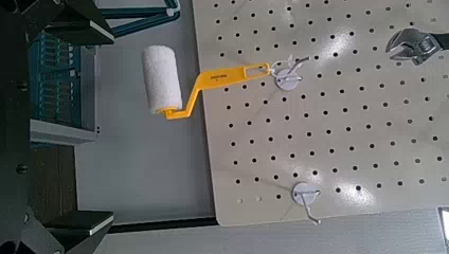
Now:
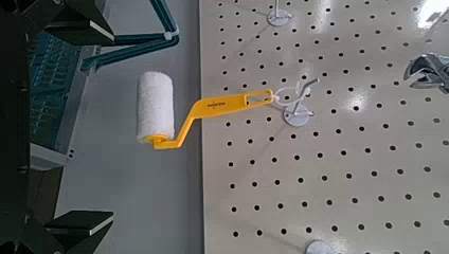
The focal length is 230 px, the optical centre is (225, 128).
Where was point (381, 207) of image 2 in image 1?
[351, 155]
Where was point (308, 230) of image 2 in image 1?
[295, 175]
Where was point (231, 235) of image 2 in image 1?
[234, 182]
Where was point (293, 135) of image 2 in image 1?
[284, 98]
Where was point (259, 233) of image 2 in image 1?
[257, 179]
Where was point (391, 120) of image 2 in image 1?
[366, 83]
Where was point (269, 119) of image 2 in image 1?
[263, 83]
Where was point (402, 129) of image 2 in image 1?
[375, 91]
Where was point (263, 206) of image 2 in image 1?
[259, 159]
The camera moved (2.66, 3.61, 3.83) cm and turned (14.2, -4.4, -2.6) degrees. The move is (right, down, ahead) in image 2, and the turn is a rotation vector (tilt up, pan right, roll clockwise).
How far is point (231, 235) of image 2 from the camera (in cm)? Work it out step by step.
Same point in image 1: (234, 182)
Lens distortion: small
Corrected for the turn = (234, 182) rotated by (-14.2, 4.4, 2.6) degrees = (250, 249)
Disparity in x = 250 - 231 = 19 px
Pixels from centre = 250 - 225 = 25 px
Depth = (focal length * move right - pixels from centre * move ahead) / disparity = (230 * 2.66 - 25 * 3.83) / 19 = (611.8 - 95.75) / 19 = 516.05 / 19 = 27.2 cm
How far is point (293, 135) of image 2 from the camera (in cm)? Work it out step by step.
Same point in image 1: (284, 98)
Lens distortion: small
Corrected for the turn = (284, 98) rotated by (-14.2, 4.4, 2.6) degrees = (303, 158)
Disparity in y = 158 - 135 = 23 px
Pixels from centre = 158 - 128 = 30 px
Depth = (focal length * move down - pixels from centre * move ahead) / disparity = (230 * 3.61 - 30 * 3.83) / 23 = (830.3 - 114.9) / 23 = 715.4 / 23 = 31.1 cm
